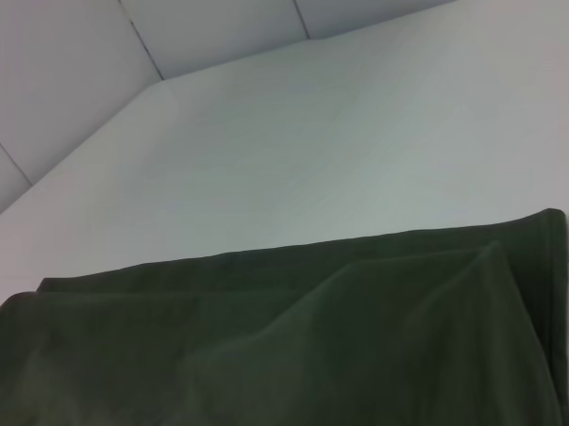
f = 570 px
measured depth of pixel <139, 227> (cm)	68
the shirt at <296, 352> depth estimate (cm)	40
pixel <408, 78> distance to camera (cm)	71
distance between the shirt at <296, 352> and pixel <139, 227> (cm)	34
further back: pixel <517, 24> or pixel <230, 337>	pixel <517, 24>
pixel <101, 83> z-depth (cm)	113
